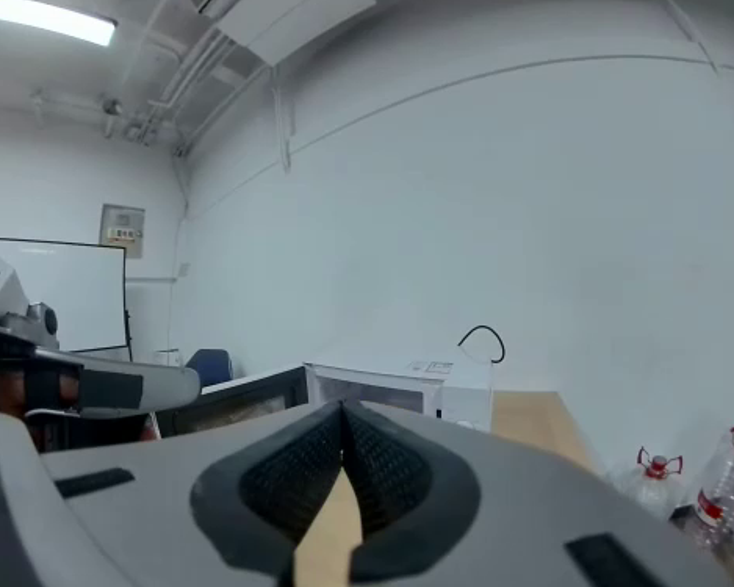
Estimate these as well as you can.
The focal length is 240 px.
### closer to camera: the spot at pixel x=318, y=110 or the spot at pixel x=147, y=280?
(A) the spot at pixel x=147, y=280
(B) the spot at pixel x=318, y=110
B

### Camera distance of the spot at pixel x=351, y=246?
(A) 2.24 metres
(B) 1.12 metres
B

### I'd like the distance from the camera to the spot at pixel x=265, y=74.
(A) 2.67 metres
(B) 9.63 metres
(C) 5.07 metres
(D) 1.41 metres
D

